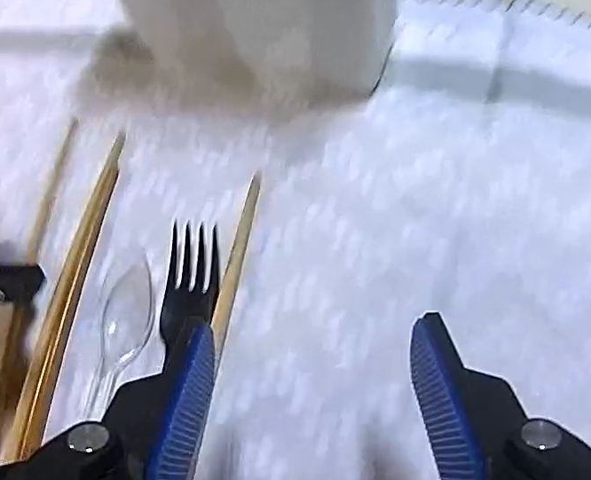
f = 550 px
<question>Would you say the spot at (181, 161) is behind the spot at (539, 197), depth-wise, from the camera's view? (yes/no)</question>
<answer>yes</answer>
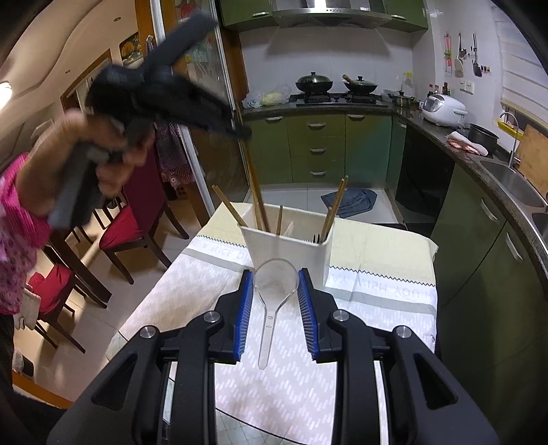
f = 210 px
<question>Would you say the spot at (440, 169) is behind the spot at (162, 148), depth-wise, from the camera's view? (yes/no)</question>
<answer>no</answer>
